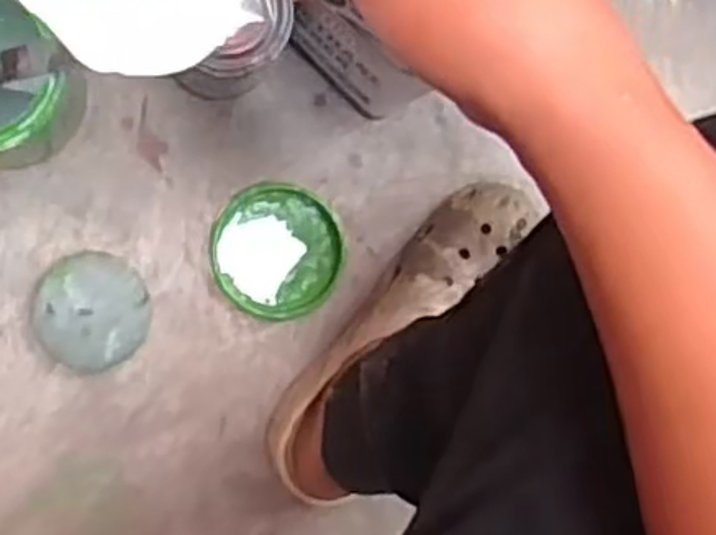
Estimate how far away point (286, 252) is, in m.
0.703
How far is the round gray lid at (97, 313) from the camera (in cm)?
68.8
